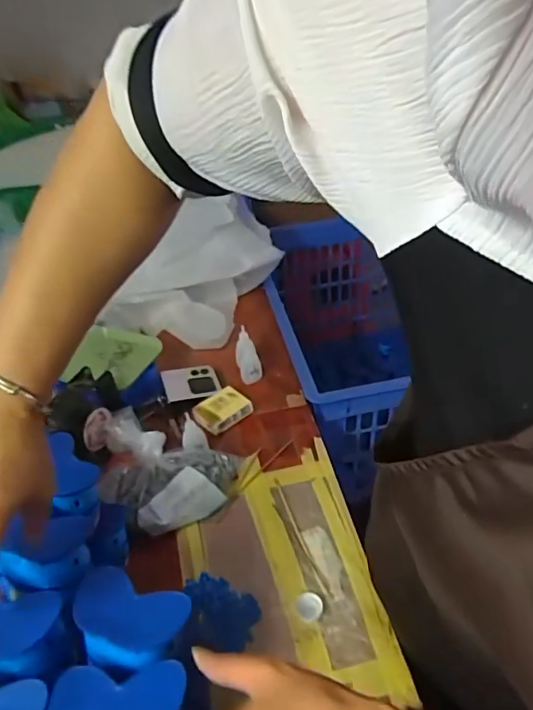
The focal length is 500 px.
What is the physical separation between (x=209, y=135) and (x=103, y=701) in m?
0.379

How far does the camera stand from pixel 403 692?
0.447 m

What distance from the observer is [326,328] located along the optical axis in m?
1.416

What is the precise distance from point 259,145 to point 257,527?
491mm

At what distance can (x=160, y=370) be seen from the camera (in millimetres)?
871

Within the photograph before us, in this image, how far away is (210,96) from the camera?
249 millimetres

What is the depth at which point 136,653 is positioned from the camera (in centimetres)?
37.4

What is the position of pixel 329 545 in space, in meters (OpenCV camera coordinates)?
(0.079, 0.239, 0.591)

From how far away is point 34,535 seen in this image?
46.2 centimetres

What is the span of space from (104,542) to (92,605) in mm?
185

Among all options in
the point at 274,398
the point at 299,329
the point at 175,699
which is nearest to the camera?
the point at 175,699

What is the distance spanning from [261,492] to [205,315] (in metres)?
0.394

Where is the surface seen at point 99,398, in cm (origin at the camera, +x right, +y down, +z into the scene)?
(-24.0, 6.8, 74.1)

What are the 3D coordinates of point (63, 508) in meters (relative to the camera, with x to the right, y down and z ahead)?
(-0.209, 0.162, 0.514)

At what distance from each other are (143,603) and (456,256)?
371 millimetres

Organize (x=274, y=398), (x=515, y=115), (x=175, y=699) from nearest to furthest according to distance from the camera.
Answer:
(x=515, y=115), (x=175, y=699), (x=274, y=398)

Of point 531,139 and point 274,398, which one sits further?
point 274,398

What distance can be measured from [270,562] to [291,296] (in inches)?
36.35

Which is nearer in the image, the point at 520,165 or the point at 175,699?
the point at 520,165

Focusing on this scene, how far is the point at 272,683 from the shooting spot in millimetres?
263

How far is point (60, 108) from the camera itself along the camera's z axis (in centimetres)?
228.6

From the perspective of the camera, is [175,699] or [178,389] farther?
[178,389]

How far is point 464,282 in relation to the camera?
0.553 feet
